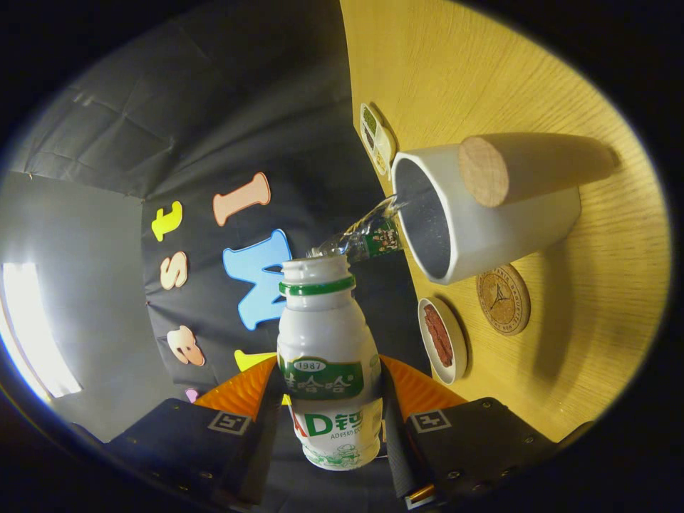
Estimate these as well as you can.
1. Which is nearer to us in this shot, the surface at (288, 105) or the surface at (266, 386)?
the surface at (266, 386)
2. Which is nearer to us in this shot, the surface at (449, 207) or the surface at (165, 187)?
the surface at (449, 207)
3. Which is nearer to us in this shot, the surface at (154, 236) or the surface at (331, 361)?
the surface at (331, 361)
